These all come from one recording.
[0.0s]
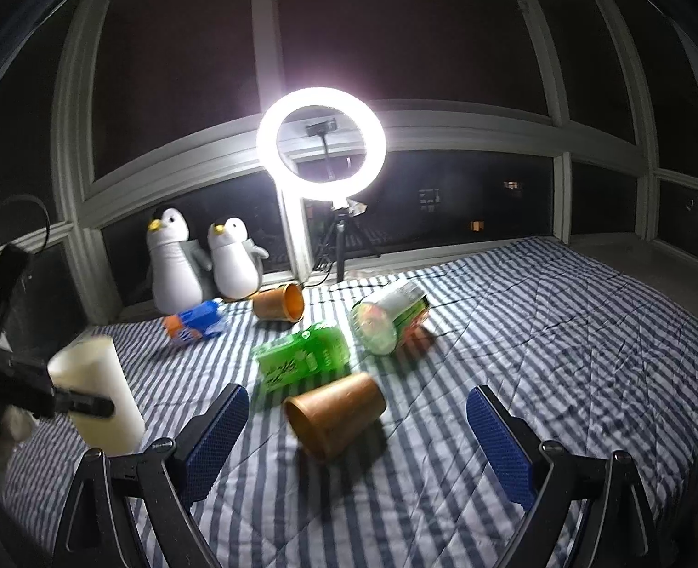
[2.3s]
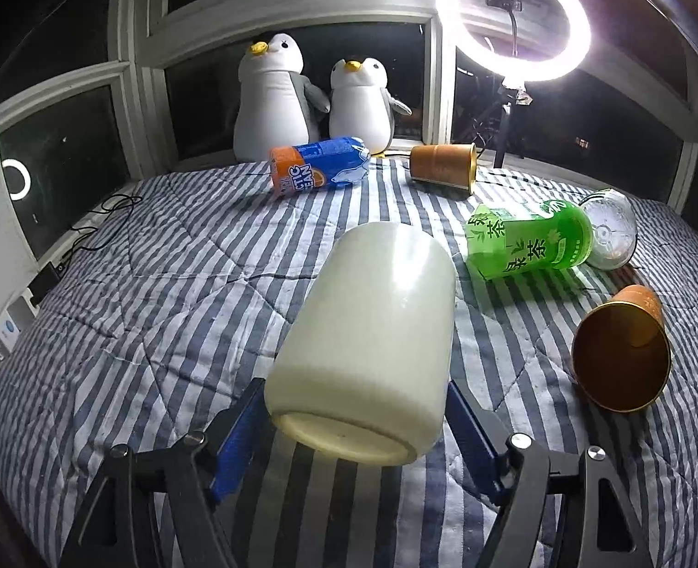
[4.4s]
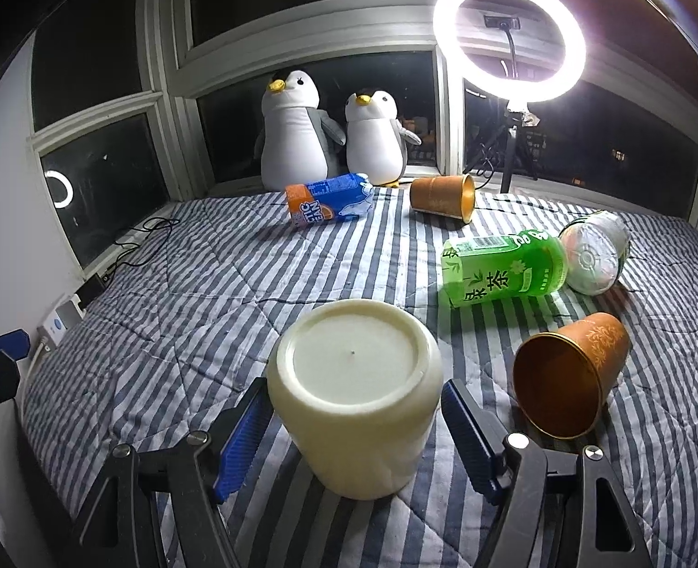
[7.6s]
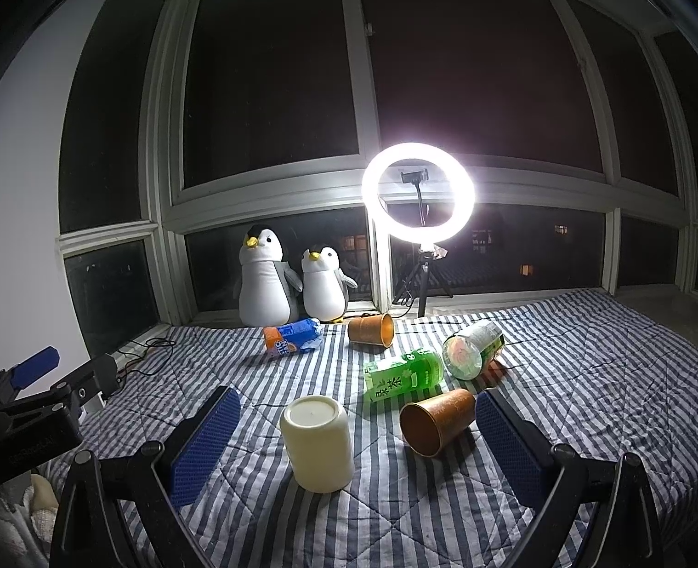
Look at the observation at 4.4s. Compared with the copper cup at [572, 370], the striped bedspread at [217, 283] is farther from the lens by 181 millimeters.
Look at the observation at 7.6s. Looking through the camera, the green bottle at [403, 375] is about 414 millimeters away.
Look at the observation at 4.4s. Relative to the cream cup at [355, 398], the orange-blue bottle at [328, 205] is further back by 314 millimeters.
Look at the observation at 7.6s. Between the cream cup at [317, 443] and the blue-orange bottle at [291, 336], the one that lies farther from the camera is the blue-orange bottle.
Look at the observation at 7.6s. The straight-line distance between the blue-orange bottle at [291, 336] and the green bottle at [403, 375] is 272 millimeters.
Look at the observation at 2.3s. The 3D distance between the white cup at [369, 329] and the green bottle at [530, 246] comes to 174 millimeters.
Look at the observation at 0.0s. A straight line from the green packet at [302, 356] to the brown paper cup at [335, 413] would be 127 millimeters long.
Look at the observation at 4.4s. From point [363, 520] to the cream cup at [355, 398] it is 100 millimeters.
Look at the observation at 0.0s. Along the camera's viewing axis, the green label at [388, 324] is 366 millimeters out.
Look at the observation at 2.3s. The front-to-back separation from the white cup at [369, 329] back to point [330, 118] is 393 millimeters.
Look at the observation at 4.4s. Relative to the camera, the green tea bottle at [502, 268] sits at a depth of 222 millimeters.
